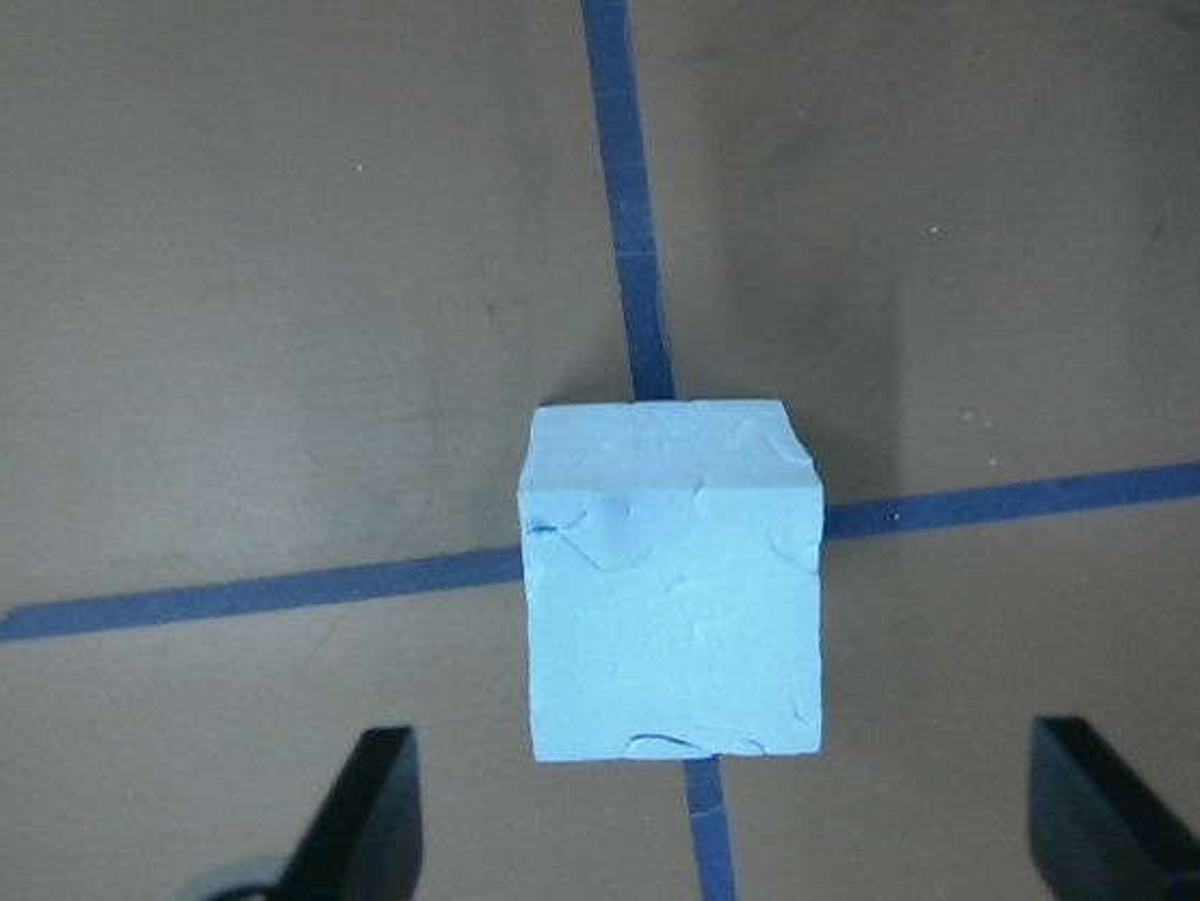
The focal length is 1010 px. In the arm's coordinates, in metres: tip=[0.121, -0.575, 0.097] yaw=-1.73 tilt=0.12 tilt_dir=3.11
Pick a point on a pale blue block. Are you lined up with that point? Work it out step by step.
Pale blue block: pixel (670, 516)
Where the gripper would land: (699, 623)
Gap right in the picture ≈ -0.006 m
Gap up in the picture ≈ 0.022 m
Picture right, in the arm's axes = (cos(yaw), sin(yaw)) = (cos(-1.73), sin(-1.73)) = (-0.159, -0.987)
Picture up, in the arm's axes = (-sin(yaw), cos(yaw)) = (0.987, -0.159)
Move = gap right × picture right + gap up × picture up = -0.006 × (-0.159, -0.987) + 0.022 × (0.987, -0.159) = (0.023, 0.002) m
New position = tip + move = (0.121, -0.575) + (0.023, 0.002) = (0.144, -0.573) m
Length of the move = √(0.023² + 0.002²) = 0.023 m
Lined up (within 0.02 m)? 0.023 ≥ 0.02, so no
